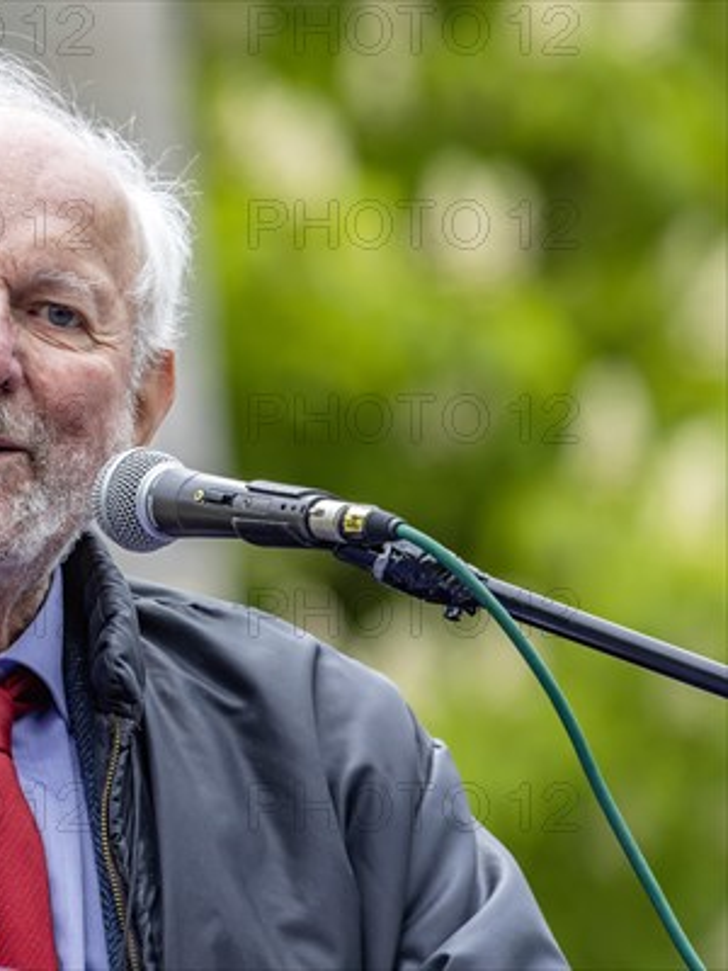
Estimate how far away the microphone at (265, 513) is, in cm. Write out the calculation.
Edge pixels: (95, 515), (396, 517)
Physical size across the line of sight ≈ 36.4 cm
Size in the image = sqrt((396 - 95)^2 + (517 - 515)^2) = 301 px
Focal length ≈ 6280 px
Depth = focal length * physical size / size in the image = 6280 * 36.4 / 301 = 759.4 cm
